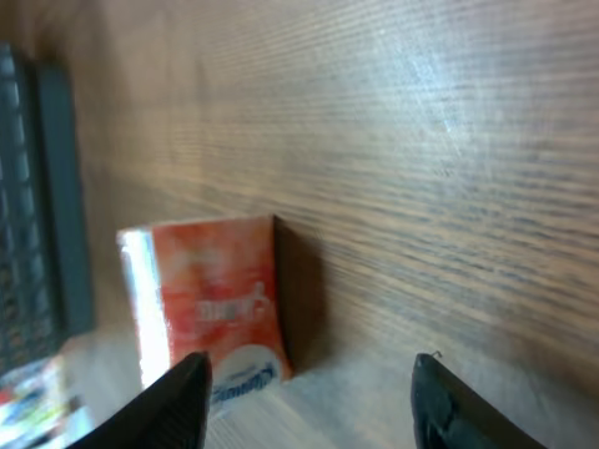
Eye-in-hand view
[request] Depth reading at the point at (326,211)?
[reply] The estimated depth of the point at (326,211) from the camera is 13.9 cm.
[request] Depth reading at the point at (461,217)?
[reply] The estimated depth of the point at (461,217) from the camera is 10.0 cm.
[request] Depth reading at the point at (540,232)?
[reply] The estimated depth of the point at (540,232) from the camera is 8.6 cm.
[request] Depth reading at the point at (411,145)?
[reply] The estimated depth of the point at (411,145) from the camera is 10.9 cm.
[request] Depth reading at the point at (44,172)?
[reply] The estimated depth of the point at (44,172) from the camera is 42.4 cm.
